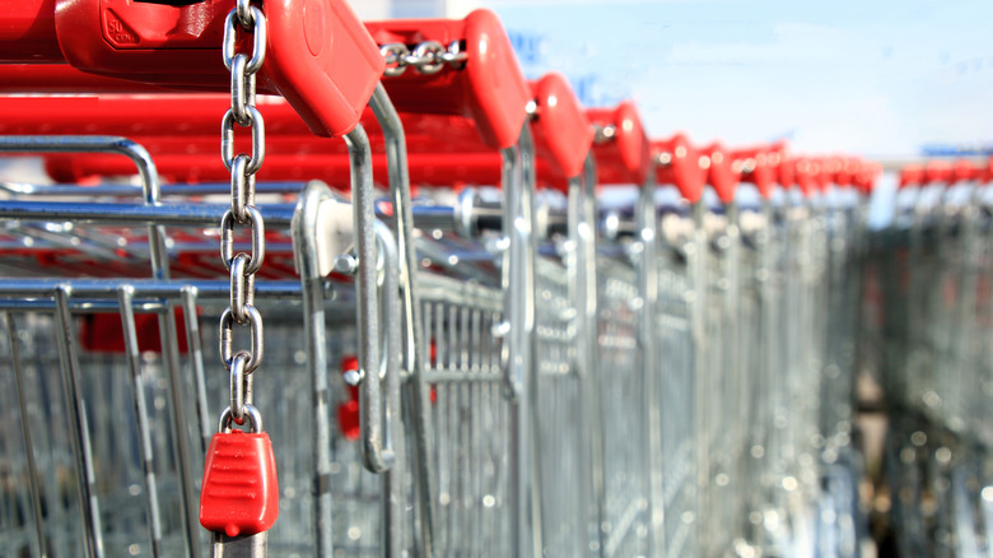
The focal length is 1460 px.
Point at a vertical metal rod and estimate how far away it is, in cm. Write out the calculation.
Position in the image: (588, 342)
Edges: (588, 154), (596, 552)
Apparent span = √((596 − 588)² + (552 − 154)²) = 398 px
True span ≈ 28.7 cm
Depth = focal length × true span / apparent span = 1460 × 28.7 / 398 = 105.3 cm
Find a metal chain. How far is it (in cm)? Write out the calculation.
Position in the image: (420, 57)
Edges: (385, 59), (465, 54)
Apparent span = √((465 − 385)² + (59 − 54)²) = 80 px
True span ≈ 4.1 cm
Depth = focal length × true span / apparent span = 1460 × 4.1 / 80 = 74.8 cm
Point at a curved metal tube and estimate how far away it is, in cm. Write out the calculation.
Position in the image: (411, 306)
Edges: (381, 84), (430, 554)
Apparent span = √((430 − 381)² + (554 − 84)²) = 473 px
True span ≈ 25.0 cm
Depth = focal length × true span / apparent span = 1460 × 25.0 / 473 = 77.2 cm
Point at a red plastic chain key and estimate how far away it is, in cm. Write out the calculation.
Position in the image: (239, 484)
Edges: (236, 535), (242, 432)
Apparent span = √((242 − 236)² + (535 − 432)²) = 103 px
True span ≈ 4.0 cm
Depth = focal length × true span / apparent span = 1460 × 4.0 / 103 = 56.7 cm
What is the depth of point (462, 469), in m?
0.921
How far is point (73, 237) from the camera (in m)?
1.035
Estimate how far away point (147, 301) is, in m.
0.804
